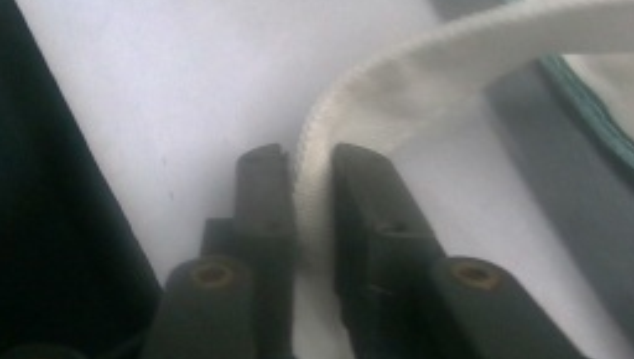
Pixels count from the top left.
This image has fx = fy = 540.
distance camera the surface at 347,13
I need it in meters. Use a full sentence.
The surface at 347,13 lies at roughly 0.128 meters from the camera.
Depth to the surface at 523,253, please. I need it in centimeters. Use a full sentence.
Relative to the camera, the surface at 523,253 sits at a depth of 12.3 centimeters.
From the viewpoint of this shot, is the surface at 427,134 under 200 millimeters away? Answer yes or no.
yes
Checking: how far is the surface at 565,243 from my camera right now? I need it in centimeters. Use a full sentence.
The range from the camera to the surface at 565,243 is 12.1 centimeters.
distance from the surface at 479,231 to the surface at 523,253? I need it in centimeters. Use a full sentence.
The surface at 523,253 lies at a distance from the surface at 479,231 of about 1.1 centimeters.
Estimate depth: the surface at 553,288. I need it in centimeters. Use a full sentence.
Along the camera's viewing axis, the surface at 553,288 is 12.3 centimeters out.
